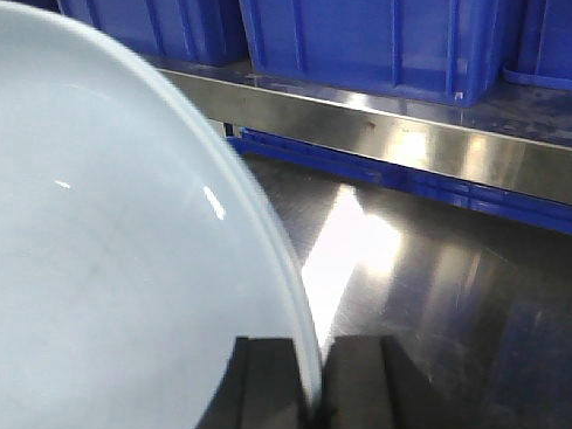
[request] Camera-to-glossy pale blue-white plate at column 80, row 274 range? I need it in metres.
[reply] 0.151 m
[request] The dark steel tabletop at column 501, row 343: less than 0.3 m from camera?
[reply] no
[request] Need depth of point column 84, row 268 from the camera. I need it in metres.
[reply] 0.150 m
[request] Do you think point column 1, row 366 or point column 526, row 32 is closer to the camera?
[reply] point column 1, row 366
[request] What's the z-distance of point column 424, row 213 from the camera? I need it in metres.
[reply] 0.638 m
